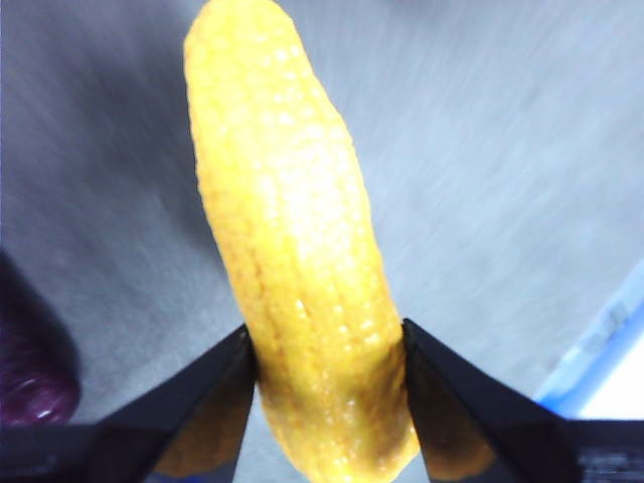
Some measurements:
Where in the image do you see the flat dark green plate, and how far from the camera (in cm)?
I don't see a flat dark green plate.
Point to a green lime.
I don't see any green lime in this image.
